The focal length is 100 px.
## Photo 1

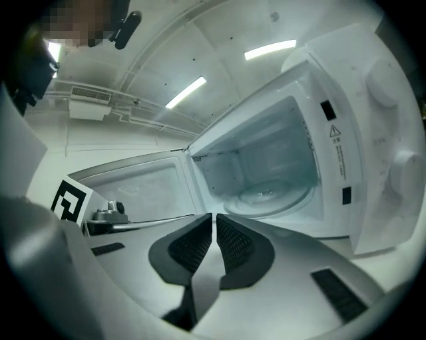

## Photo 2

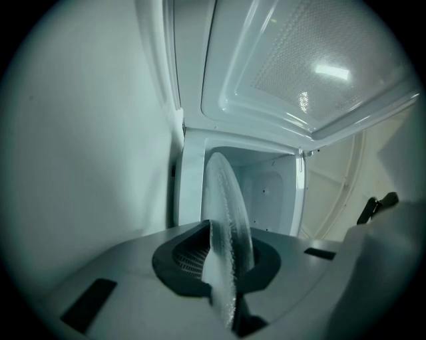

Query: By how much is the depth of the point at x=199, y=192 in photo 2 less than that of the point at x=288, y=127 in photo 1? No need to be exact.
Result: 15 cm
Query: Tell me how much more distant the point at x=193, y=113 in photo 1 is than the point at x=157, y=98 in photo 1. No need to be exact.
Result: 133 cm
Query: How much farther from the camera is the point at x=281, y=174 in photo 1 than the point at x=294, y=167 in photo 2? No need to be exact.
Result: 19 cm
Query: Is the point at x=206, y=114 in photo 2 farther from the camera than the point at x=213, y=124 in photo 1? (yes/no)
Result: no
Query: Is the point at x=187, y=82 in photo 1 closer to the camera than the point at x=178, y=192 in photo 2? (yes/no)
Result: no
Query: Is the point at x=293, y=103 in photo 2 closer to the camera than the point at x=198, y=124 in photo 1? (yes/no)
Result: yes
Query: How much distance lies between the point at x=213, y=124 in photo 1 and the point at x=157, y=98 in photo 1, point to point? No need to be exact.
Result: 345 cm
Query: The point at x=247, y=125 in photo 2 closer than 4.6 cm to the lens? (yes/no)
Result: no
